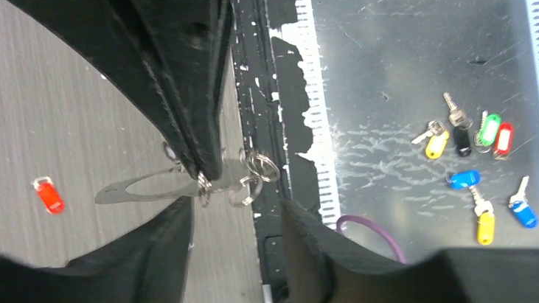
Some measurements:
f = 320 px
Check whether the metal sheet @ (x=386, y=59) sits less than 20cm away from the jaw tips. no
